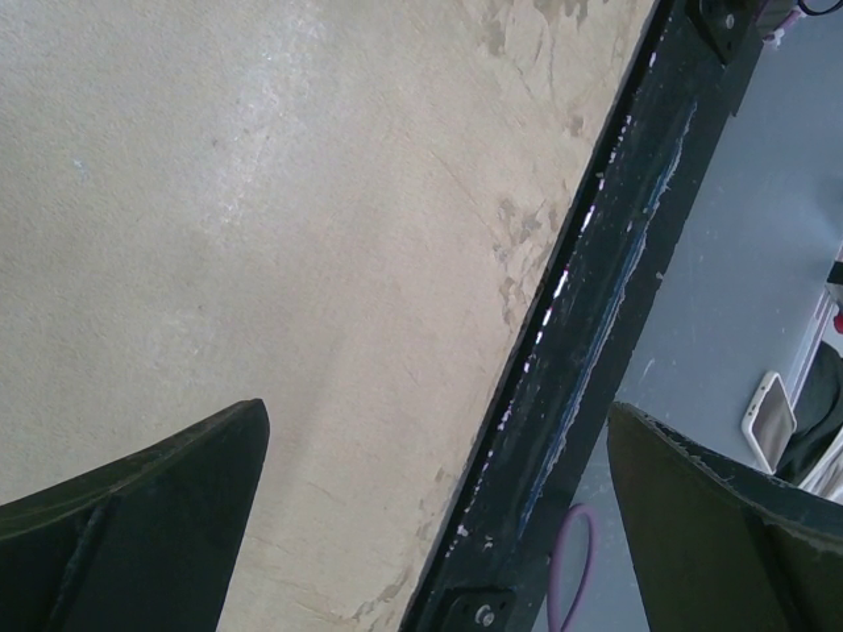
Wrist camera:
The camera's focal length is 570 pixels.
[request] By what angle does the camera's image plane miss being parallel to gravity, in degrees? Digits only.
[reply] 50
